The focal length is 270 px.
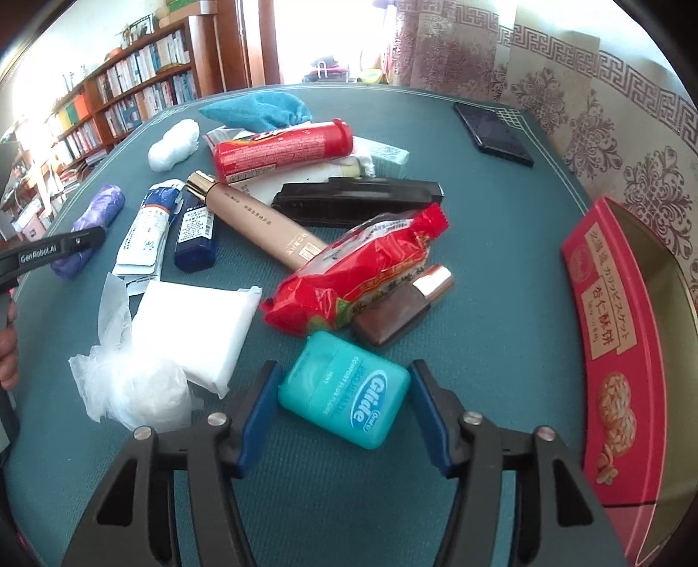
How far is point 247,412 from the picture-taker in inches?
3.23

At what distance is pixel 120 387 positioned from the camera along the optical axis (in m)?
0.08

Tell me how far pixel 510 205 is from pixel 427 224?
0.387 ft

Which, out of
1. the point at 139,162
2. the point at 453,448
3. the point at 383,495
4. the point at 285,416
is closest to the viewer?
the point at 453,448

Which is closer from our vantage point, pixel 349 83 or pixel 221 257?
pixel 221 257

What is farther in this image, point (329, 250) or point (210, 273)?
point (210, 273)

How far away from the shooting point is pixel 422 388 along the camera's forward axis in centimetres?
9.7

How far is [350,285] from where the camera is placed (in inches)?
4.83

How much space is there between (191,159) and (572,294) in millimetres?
386

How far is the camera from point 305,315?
4.61 inches

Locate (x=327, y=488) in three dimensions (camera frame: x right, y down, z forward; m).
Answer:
(-0.007, 0.083, 0.098)

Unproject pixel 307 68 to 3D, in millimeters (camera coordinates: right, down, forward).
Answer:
(-369, -2385, 2052)

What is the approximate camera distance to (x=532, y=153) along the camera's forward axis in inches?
10.10

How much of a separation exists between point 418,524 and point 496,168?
0.30 metres

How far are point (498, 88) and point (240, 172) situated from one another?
520 mm

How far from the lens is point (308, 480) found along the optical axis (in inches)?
3.93

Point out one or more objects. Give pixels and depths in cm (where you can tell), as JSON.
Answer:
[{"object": "black case", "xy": [358, 199], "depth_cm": 15.7}, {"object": "red snack packet", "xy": [362, 271], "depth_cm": 12.4}, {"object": "red biscuit box", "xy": [611, 349]}]

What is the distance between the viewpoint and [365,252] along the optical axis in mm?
126
